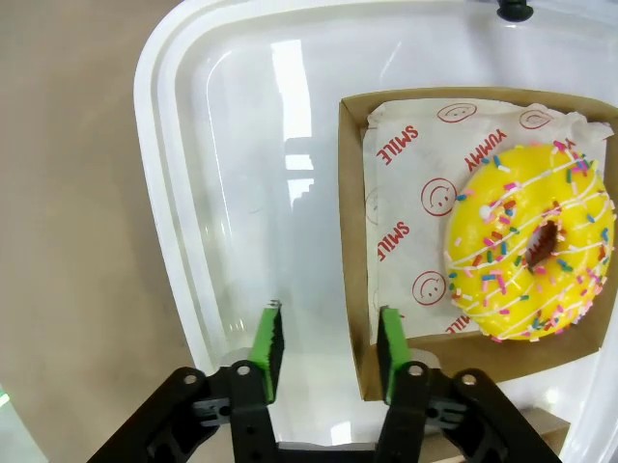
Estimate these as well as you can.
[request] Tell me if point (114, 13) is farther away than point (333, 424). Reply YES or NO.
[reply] NO.
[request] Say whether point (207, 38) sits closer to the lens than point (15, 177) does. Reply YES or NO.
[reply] YES.
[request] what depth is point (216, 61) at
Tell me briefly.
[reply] The picture puts point (216, 61) at a depth of 157mm.
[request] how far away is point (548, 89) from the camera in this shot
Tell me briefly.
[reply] The depth of point (548, 89) is 143mm.
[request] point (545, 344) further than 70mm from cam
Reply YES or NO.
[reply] YES.
